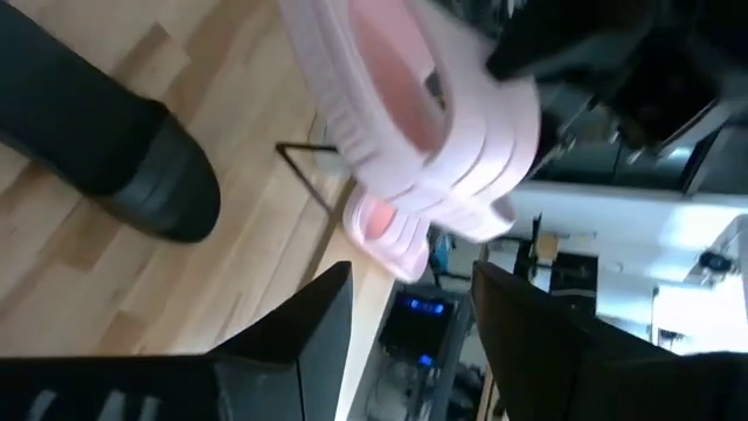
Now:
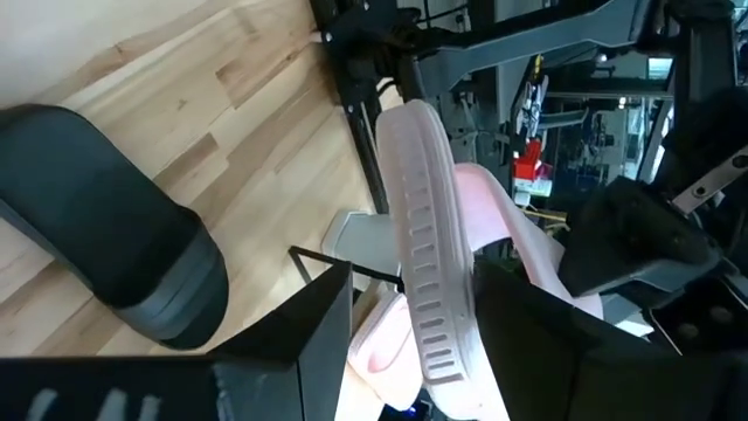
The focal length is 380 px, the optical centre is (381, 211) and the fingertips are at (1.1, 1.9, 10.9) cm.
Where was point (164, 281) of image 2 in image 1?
[142, 166]
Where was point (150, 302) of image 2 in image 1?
[133, 188]
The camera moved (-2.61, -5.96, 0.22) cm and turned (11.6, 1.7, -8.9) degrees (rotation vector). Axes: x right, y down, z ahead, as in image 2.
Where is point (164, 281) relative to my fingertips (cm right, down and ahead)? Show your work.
In image 1: (142, 166)
Lens distortion: small
Without the rotation = (142, 166) rotated by (-11.6, -1.7, 8.9) degrees = (133, 205)
Disparity in y = 205 - 281 = -76 px
Pixels from centre = 205 - 211 = -6 px
Depth = (focal length * move down - pixels from centre * move ahead) / disparity = (380 * (-5.96) - (-6) * 0.22) / (-76) = (-2264.8 - (-1.32)) / (-76) = -2263.48 / (-76) = 29.8 cm
Right of the camera: about -17.3 cm
Down from the camera: about 5.5 cm
From the fingertips = (right, down, depth) - fingertips = (-17.3, 5.5, 29.8) - (1.1, 1.9, 10.9) = (-18.4, 3.6, 18.9) cm
Between the fingers? no
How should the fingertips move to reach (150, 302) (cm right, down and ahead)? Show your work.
In image 1: (133, 188)
Lens distortion: small
Without the rotation = (133, 188) rotated by (-11.6, -1.7, 8.9) degrees = (118, 225)
Disparity in y = 225 - 302 = -77 px
Pixels from centre = 225 - 211 = 14 px
Depth = (focal length * move down - pixels from centre * move ahead) / disparity = (380 * (-5.96) - 14 * 0.22) / (-77) = (-2264.8 - 3.08) / (-77) = -2267.88 / (-77) = 29.5 cm
Right of the camera: about -18.2 cm
Down from the camera: about 7.1 cm
From the fingertips = (right, down, depth) - fingertips = (-18.2, 7.1, 29.5) - (1.1, 1.9, 10.9) = (-19.3, 5.2, 18.6) cm
Between the fingers? no
